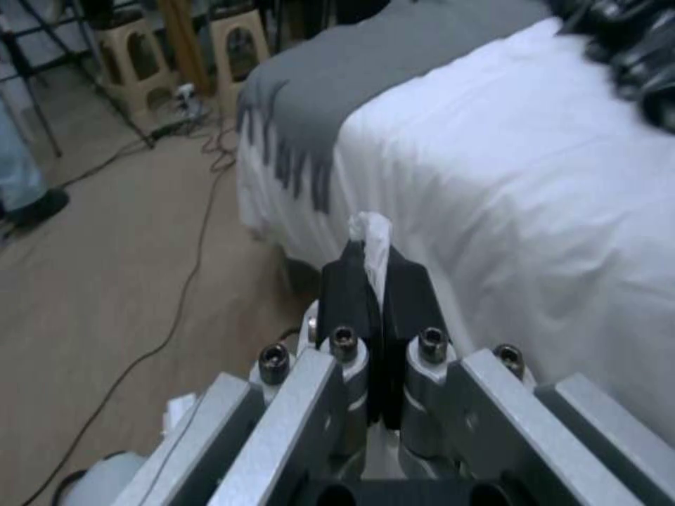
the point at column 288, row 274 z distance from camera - 1.222 meters
